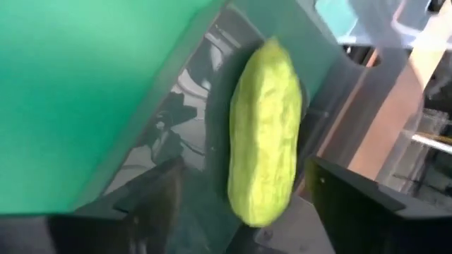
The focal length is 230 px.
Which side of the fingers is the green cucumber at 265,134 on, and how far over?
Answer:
Right by 14 millimetres
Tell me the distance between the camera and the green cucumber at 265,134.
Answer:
About 138 millimetres
